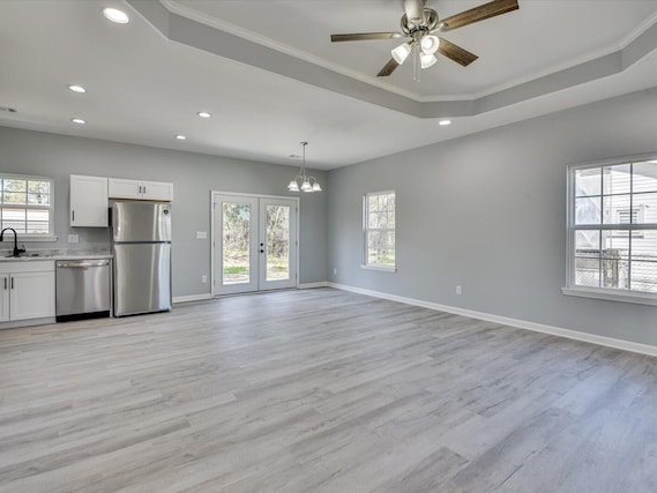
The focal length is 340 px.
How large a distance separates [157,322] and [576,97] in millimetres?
5867

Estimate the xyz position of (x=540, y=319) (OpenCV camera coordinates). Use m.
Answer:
(2.71, 0.93, 4.25)

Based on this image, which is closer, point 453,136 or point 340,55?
point 340,55

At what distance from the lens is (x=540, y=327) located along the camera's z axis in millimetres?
4230

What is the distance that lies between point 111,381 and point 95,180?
366cm

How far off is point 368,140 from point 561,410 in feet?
13.9

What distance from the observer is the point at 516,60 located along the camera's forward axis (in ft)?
10.8

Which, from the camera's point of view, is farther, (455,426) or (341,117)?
(341,117)

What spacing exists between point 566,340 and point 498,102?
2925 millimetres

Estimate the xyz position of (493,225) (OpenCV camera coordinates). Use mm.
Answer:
(2353, -295, 4755)

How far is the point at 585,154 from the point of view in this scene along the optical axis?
3.84m

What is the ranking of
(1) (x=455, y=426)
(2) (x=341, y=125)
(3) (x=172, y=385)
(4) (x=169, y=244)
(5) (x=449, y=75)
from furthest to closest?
(4) (x=169, y=244) > (2) (x=341, y=125) > (5) (x=449, y=75) > (3) (x=172, y=385) > (1) (x=455, y=426)

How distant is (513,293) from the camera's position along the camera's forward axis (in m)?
4.54

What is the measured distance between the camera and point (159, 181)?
5.95 m

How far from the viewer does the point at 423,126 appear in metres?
4.63

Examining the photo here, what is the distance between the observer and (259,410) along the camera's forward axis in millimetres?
2399

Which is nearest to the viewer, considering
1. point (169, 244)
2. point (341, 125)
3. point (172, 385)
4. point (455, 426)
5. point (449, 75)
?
point (455, 426)

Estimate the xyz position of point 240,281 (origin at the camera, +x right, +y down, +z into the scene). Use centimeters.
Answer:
(-177, 70, 690)

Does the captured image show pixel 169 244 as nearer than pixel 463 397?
No

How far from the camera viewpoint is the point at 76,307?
484cm

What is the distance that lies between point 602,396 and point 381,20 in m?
3.43

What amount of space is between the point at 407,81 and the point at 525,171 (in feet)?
6.58

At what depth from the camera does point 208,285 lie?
6.51m
